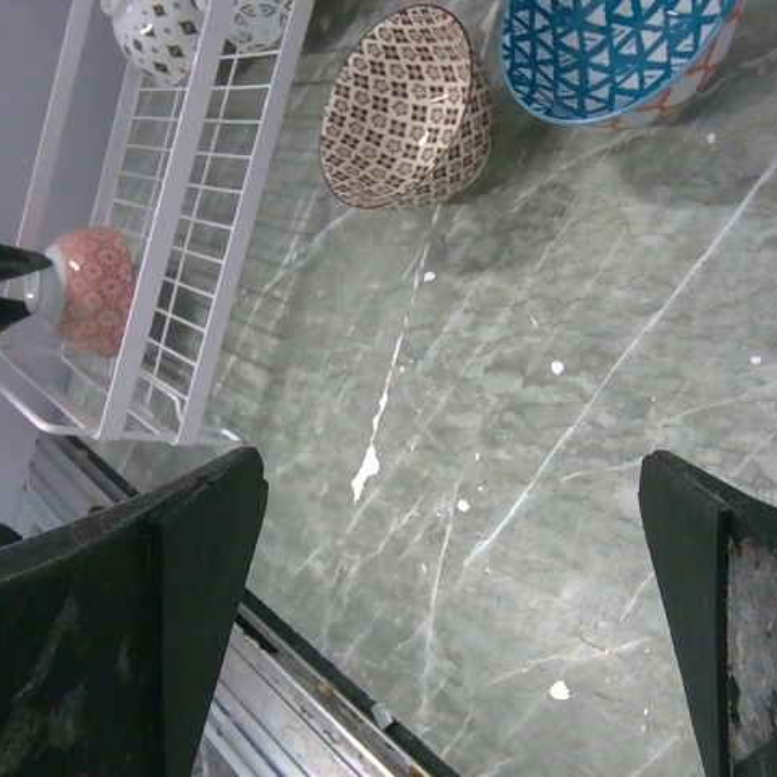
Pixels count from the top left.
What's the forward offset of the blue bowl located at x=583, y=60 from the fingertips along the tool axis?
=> Estimated 25.2 centimeters.
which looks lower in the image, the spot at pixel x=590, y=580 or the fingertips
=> The spot at pixel x=590, y=580 is lower in the image.
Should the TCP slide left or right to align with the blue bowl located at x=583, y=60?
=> Right, I think.
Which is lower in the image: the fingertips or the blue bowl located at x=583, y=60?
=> In the image, the fingertips appear lower than the blue bowl located at x=583, y=60.
